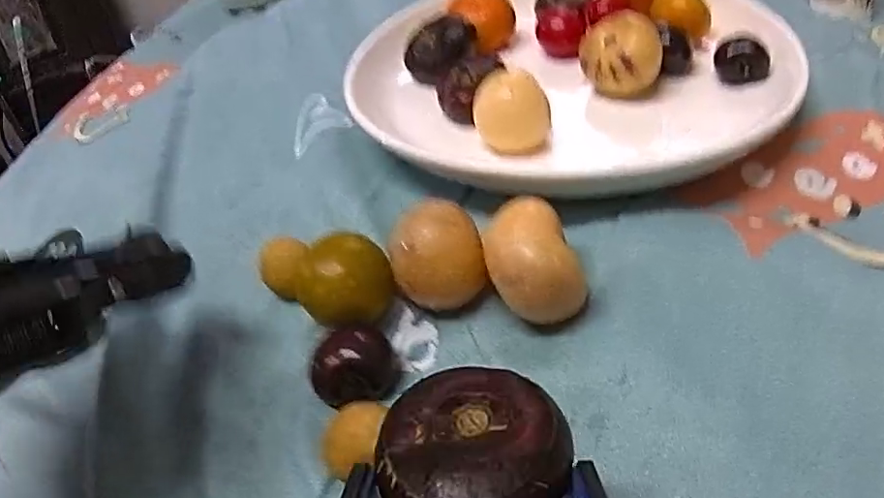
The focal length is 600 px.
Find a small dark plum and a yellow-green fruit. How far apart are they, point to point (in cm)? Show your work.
Small dark plum: at (351, 363), depth ≈ 20.3 cm
Yellow-green fruit: at (347, 278), depth ≈ 21.8 cm
Offset across the image ≈ 3.1 cm
Depth offset = 21.8 − 20.3 = 1.5 cm
Straight-line distance = √(offset across the image² + depth offset²) = √(3.1² + 1.5²) = 3.4 cm
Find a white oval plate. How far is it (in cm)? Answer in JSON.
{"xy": [377, 122], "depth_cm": 28.5}
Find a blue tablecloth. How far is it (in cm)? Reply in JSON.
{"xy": [824, 393], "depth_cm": 17.7}
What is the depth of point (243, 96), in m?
0.394
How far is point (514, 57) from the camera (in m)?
0.343
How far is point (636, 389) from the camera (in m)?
0.195
